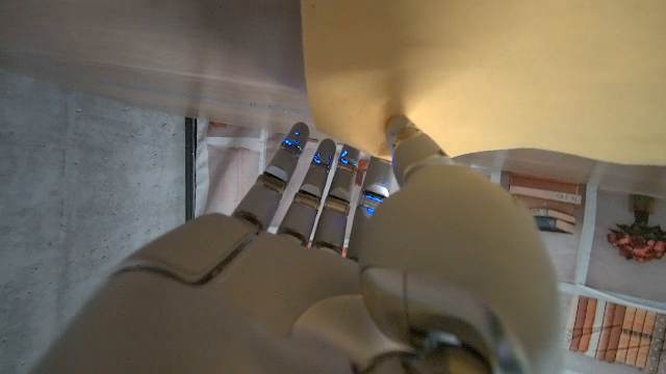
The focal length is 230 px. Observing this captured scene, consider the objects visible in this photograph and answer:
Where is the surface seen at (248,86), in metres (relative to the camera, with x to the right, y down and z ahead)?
(-0.068, -0.083, 0.196)

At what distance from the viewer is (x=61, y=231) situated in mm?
468

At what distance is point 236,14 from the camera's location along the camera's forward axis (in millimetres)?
94

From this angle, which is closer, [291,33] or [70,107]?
[291,33]

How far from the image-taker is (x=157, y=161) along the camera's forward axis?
2.059 feet

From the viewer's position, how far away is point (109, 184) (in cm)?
53.4

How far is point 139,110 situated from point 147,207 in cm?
23.0

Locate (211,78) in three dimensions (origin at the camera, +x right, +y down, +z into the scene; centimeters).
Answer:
(-9.9, -9.0, 19.6)

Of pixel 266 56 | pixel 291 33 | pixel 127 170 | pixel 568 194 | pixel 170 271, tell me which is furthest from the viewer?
pixel 127 170

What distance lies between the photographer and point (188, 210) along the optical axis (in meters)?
0.61

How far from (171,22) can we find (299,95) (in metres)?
0.10

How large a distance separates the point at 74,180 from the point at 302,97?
581 millimetres

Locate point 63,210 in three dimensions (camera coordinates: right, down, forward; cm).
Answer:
(-53.7, 3.3, 46.8)

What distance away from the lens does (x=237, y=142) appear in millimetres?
569

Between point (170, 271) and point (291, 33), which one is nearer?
point (170, 271)

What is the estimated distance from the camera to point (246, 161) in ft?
1.86

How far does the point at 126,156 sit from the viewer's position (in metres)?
0.56

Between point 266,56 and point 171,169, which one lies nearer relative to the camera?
point 266,56

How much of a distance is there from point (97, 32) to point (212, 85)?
0.275 feet

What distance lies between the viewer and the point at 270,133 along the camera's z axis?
54.8 centimetres

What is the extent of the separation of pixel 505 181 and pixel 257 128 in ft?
1.75

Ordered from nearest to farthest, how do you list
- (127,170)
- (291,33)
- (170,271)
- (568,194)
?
(170,271)
(291,33)
(568,194)
(127,170)

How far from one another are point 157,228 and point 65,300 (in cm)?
21.3
